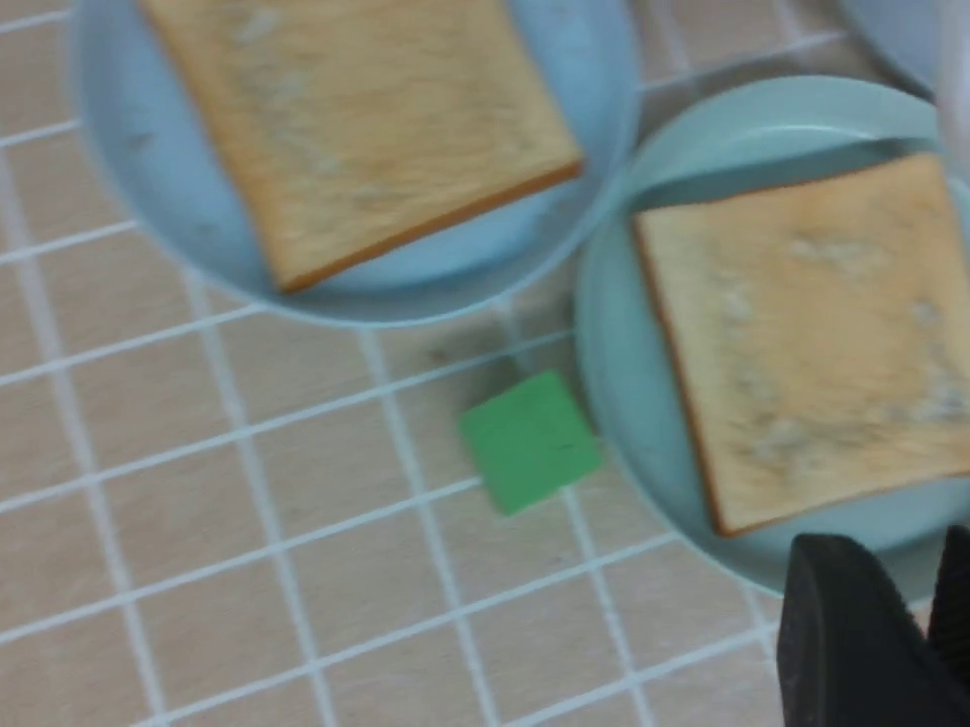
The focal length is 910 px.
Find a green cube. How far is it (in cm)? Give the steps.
Pixel: (525, 430)
Edge pixels: (478, 469), (582, 414)
Apparent span = sqrt((582 - 478)^2 + (469 - 414)^2) = 118 px
Actual span: about 3.6 cm
Depth = focal length * actual span / apparent span = 910 * 3.6 / 118 = 27.8 cm
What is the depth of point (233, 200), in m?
0.313
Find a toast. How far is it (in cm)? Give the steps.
Pixel: (849, 402)
Edge pixels: (789, 186), (875, 491)
Apparent span = sqrt((875 - 789)^2 + (491 - 186)^2) = 317 px
Actual span: about 11.1 cm
Depth = focal length * actual span / apparent span = 910 * 11.1 / 317 = 31.9 cm
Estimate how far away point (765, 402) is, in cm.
31.0
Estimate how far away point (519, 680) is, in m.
0.302
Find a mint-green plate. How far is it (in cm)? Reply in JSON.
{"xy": [786, 117], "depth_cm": 33.9}
